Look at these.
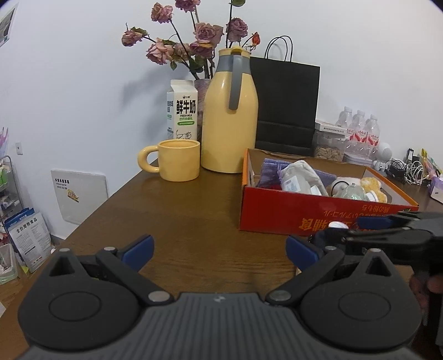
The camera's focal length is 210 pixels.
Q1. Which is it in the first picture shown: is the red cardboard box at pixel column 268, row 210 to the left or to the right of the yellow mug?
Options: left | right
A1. right

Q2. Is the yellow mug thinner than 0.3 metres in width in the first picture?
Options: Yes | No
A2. Yes

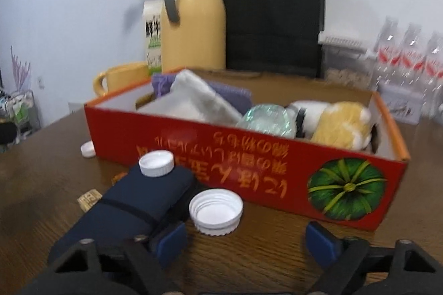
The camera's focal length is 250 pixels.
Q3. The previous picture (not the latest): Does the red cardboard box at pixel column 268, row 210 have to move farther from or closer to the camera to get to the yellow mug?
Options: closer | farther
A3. farther

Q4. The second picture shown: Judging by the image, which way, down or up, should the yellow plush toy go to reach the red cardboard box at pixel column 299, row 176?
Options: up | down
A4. down

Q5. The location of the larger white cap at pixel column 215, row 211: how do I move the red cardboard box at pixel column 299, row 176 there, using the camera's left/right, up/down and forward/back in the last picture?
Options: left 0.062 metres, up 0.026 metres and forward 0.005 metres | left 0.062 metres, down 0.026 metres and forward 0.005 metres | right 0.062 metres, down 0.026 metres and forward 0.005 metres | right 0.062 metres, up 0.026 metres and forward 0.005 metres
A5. left 0.062 metres, down 0.026 metres and forward 0.005 metres

